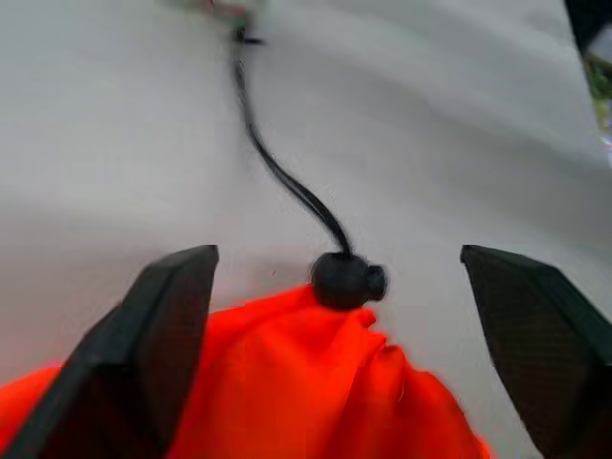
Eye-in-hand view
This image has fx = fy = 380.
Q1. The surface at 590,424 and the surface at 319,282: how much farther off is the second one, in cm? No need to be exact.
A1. 5

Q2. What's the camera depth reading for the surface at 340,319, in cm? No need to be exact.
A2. 11

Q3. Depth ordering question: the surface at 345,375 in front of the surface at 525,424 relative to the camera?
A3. No

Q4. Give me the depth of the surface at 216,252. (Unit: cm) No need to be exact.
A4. 10

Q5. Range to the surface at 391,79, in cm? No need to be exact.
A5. 22

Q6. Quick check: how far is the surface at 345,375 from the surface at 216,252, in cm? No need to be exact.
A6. 5

